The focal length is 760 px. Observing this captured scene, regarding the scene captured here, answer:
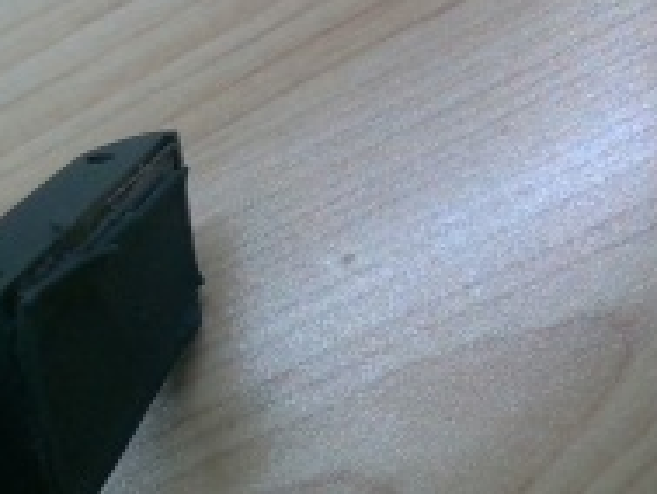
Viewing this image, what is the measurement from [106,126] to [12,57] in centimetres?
2.1

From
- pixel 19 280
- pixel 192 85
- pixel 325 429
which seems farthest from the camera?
pixel 192 85

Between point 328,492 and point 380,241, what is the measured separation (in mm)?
33

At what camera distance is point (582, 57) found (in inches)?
4.37

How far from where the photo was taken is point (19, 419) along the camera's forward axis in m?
0.068

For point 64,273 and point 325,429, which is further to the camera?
point 325,429

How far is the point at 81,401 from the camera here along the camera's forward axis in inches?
2.88

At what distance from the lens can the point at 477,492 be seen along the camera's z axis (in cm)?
9.2

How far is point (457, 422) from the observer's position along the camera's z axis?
96 millimetres

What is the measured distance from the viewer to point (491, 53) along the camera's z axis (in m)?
0.113

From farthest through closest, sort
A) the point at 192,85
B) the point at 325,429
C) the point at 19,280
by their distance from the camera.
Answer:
1. the point at 192,85
2. the point at 325,429
3. the point at 19,280

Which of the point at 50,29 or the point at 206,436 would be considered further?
the point at 50,29

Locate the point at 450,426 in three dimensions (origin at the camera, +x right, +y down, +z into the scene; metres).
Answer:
(0.016, 0.022, 0.096)

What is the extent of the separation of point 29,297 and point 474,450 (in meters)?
0.055

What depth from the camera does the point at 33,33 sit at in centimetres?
12.5

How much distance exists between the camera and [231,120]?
0.377ft

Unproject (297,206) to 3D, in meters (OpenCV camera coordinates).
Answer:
(-0.004, -0.006, 0.109)

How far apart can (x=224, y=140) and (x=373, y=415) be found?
4.5 cm

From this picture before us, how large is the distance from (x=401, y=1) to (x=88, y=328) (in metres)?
0.073

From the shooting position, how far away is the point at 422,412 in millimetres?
97

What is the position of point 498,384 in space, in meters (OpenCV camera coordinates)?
(0.022, 0.018, 0.096)

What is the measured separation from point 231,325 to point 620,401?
5.2 cm
